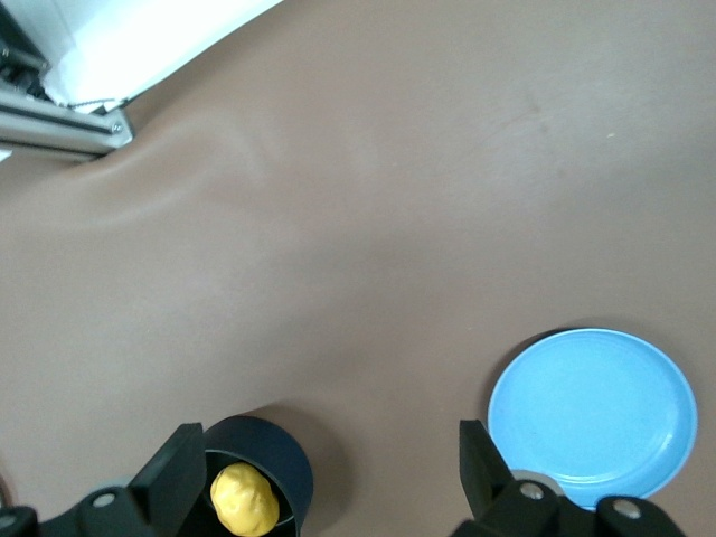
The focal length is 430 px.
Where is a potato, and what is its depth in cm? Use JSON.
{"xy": [244, 499], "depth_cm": 48.6}
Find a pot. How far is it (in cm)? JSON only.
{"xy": [274, 463], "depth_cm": 45.7}
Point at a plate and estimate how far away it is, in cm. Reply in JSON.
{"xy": [592, 415], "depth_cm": 45.0}
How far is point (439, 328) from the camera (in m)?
0.47
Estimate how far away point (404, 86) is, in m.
0.44
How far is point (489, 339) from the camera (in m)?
0.46
